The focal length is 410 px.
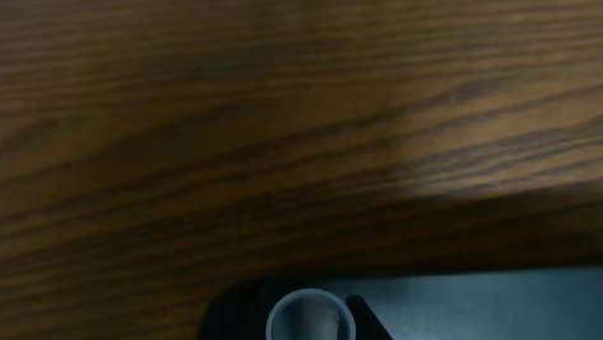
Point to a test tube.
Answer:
(312, 334)

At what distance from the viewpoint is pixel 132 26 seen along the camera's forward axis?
7.17 inches

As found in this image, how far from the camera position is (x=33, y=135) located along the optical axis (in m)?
0.18

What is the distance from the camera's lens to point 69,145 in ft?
0.59

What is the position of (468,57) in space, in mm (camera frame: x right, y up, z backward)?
(70, 47, -171)

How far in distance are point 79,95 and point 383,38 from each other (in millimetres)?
135

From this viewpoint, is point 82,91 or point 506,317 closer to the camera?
point 506,317

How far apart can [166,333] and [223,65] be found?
0.12m

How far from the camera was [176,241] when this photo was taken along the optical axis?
17.4 cm

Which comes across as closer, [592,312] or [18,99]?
[592,312]

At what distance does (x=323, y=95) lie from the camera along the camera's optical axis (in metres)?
0.17

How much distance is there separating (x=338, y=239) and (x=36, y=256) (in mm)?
132

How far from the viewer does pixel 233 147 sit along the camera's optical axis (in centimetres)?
17.4

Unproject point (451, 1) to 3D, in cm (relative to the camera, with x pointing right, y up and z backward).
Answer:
(6.4, 7.1, -17.3)

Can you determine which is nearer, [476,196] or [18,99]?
[476,196]

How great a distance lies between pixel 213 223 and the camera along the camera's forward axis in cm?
17.3

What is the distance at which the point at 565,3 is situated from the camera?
169mm

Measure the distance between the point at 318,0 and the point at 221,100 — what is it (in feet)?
0.20
